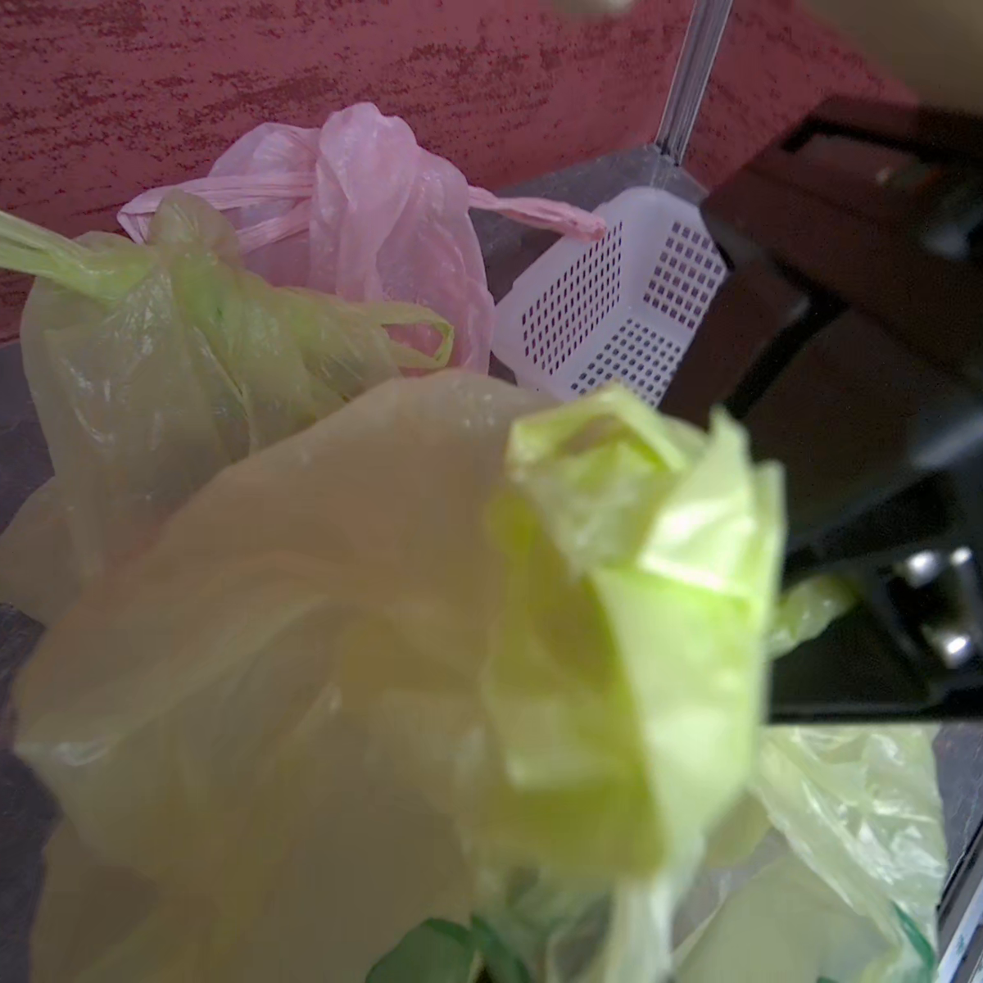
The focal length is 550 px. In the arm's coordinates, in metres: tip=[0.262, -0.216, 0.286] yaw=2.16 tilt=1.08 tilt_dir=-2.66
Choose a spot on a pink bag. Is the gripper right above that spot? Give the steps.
Pink bag: pixel (345, 206)
Going straight down, the gripper lands at: (476, 862)
Offset right in the image ≈ -0.120 m
Offset up in the image ≈ 0.312 m
Image right, in the arm's axes = (cos(yaw), sin(yaw)) = (cos(2.16), sin(2.16)) = (-0.556, 0.831)
Image up, in the arm's axes = (-sin(yaw), cos(yaw)) = (-0.831, -0.556)
Move = offset right * image right + offset up * image up = -0.120 * (-0.556, 0.831) + 0.312 * (-0.831, -0.556) = (-0.193, -0.273) m
Target = tip + move = (0.262, -0.216) + (-0.193, -0.273) = (0.069, -0.489) m
Distance to move = sqrt((-0.193)^2 + (-0.273)^2) = 0.334 m
Lined up (within 0.02 m)? 0.334 >= 0.02, so no
